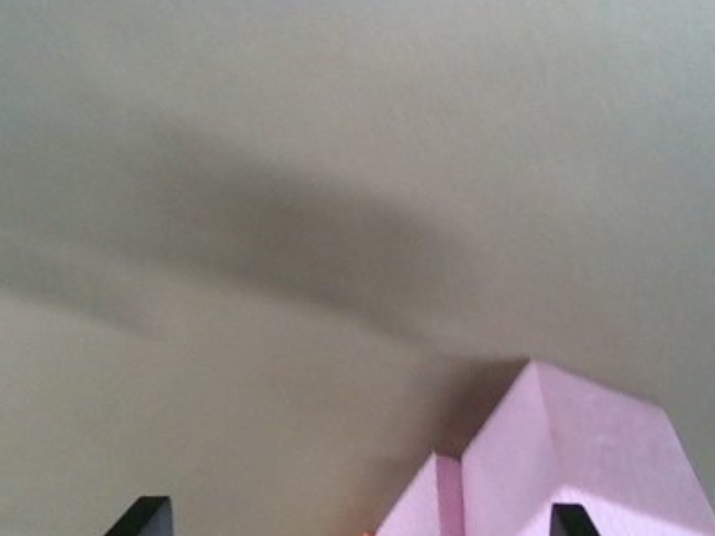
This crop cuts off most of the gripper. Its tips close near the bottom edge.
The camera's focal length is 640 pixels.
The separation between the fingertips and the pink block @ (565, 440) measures 0.073 meters.
